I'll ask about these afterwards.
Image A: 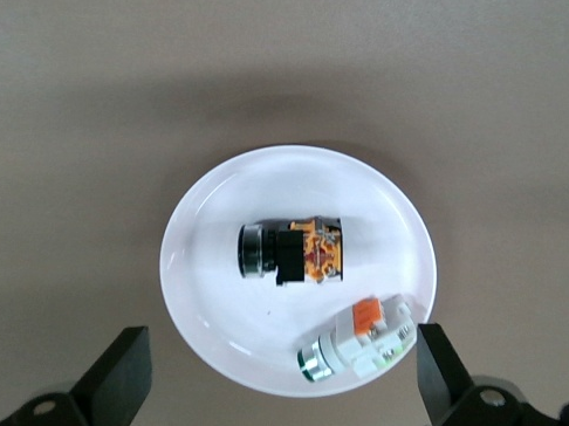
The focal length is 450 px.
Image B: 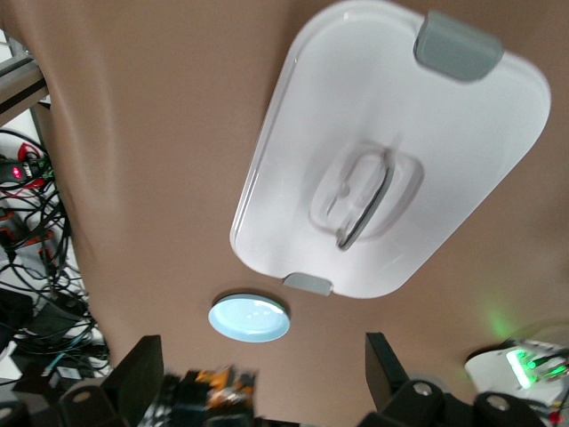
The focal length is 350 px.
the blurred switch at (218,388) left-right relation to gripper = left
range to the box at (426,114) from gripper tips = 23 cm
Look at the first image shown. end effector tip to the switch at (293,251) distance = 12 cm
